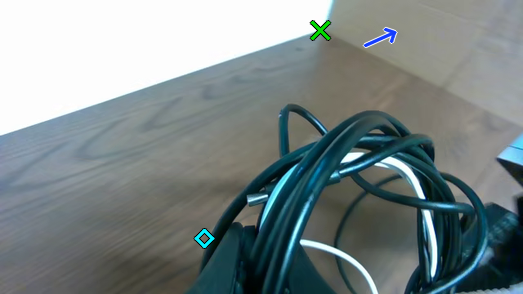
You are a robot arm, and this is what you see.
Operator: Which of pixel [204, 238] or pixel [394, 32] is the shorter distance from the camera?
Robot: pixel [204, 238]
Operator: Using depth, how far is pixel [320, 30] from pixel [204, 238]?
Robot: around 31.9in
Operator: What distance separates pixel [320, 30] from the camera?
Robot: around 35.4in
